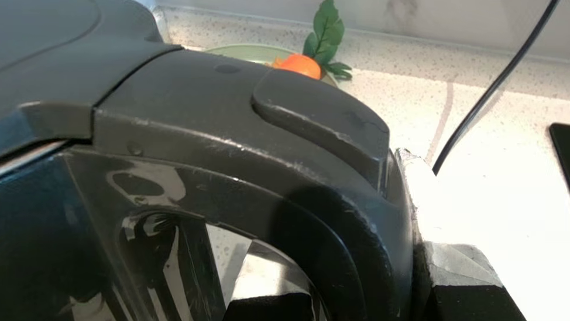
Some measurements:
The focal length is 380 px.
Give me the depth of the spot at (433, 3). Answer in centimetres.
41.4 centimetres
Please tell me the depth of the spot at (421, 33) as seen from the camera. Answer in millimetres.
442 millimetres
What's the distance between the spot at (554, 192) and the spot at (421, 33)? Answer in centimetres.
23.0 centimetres
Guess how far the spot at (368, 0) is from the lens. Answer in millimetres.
429 millimetres
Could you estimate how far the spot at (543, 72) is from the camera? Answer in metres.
0.435 metres
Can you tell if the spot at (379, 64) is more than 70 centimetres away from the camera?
nope
